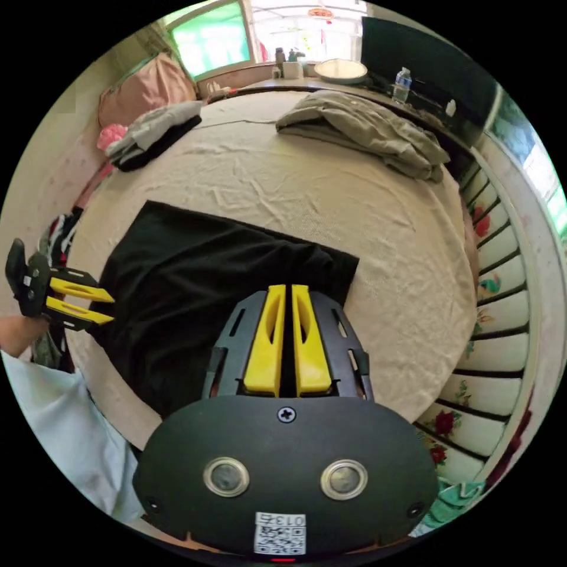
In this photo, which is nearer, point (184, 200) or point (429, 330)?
point (429, 330)

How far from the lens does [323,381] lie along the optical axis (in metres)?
0.06

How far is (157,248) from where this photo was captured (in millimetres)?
213

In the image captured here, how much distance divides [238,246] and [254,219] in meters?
0.05

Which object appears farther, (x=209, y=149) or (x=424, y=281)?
(x=209, y=149)

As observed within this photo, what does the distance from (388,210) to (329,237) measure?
0.12 m

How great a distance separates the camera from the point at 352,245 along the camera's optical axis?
0.20 metres

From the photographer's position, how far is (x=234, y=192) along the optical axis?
24.3 centimetres

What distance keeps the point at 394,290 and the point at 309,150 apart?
1.014 feet

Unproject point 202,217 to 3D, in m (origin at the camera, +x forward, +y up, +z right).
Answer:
(0.220, 0.105, -0.124)

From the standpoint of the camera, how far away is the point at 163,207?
0.24m

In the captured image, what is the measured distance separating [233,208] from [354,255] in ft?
0.63

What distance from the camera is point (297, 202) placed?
22.9cm

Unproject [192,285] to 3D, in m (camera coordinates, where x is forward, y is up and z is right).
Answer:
(0.192, 0.002, -0.117)

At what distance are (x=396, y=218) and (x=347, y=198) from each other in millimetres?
85

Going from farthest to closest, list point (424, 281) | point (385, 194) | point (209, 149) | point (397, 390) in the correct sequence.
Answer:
point (209, 149), point (385, 194), point (424, 281), point (397, 390)

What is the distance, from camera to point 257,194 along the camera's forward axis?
0.24 m

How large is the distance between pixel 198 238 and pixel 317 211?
17.7 cm

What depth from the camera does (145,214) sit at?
240 millimetres

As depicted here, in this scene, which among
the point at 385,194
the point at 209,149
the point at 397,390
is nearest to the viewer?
the point at 397,390

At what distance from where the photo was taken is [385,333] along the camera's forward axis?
17.2 cm

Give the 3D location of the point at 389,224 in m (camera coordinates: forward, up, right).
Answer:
(0.212, 0.096, 0.162)
